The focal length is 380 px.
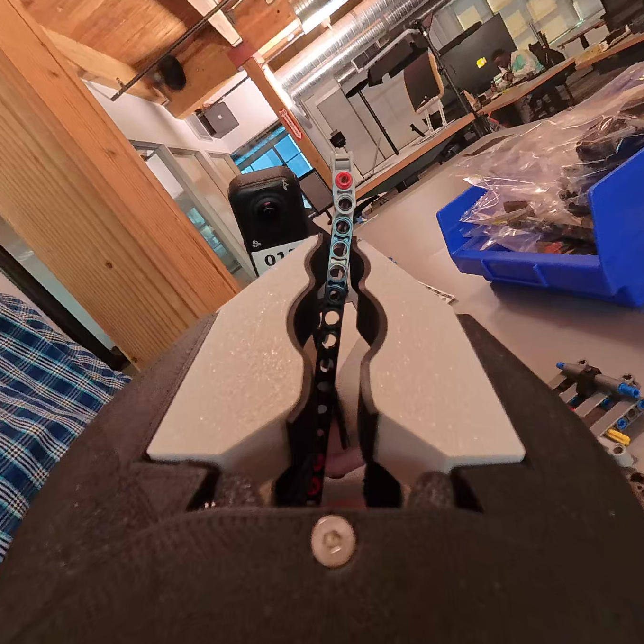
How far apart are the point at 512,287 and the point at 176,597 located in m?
0.43

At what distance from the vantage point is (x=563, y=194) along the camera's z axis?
0.30m

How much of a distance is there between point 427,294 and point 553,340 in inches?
10.01

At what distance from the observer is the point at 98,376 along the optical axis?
36.1 centimetres

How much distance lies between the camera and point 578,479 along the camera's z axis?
0.06 meters

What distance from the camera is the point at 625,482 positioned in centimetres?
6.1

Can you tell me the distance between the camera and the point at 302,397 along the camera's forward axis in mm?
76

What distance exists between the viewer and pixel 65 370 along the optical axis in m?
0.34

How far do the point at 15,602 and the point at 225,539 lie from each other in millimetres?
26

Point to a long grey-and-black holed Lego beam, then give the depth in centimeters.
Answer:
(334,290), 12.7 centimeters

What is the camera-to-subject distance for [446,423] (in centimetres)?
7.1

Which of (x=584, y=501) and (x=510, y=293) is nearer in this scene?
(x=584, y=501)

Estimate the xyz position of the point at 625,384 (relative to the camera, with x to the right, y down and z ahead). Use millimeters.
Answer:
(169, 33, 210)

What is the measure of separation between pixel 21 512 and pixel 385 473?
0.21 m

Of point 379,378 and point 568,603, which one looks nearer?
point 568,603

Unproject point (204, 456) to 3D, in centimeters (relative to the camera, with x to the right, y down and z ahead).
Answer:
(-1.9, 2.1, 6.7)

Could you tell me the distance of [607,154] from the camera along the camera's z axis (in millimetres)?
254
